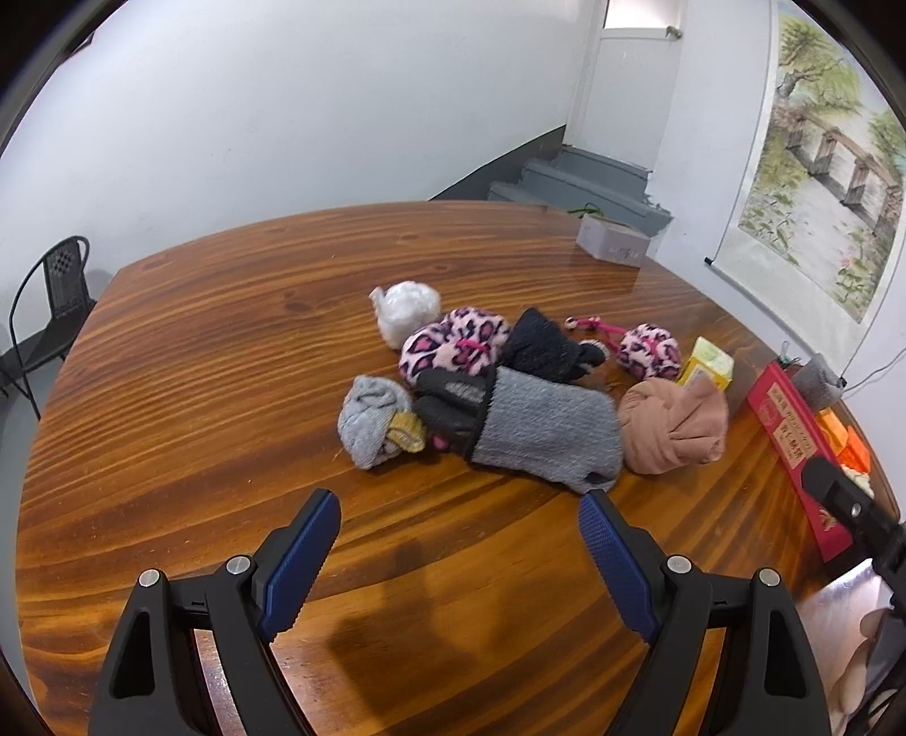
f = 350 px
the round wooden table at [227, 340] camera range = 253 millimeters
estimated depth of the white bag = 250 millimeters
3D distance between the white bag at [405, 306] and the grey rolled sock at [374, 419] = 108 millimeters
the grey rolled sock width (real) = 43 millimeters
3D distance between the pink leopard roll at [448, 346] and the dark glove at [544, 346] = 63 millimeters
